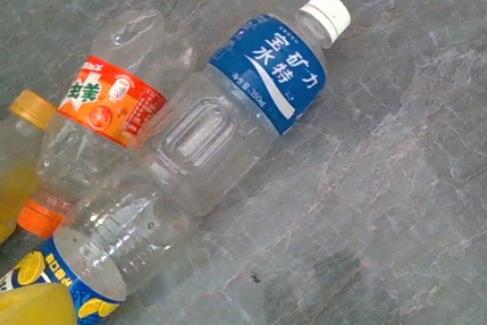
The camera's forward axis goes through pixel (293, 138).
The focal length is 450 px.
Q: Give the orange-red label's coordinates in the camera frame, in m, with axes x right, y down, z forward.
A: (-0.111, -0.023, 0.265)
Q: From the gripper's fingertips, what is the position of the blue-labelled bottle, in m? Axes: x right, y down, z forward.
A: (-0.041, -0.044, 0.160)
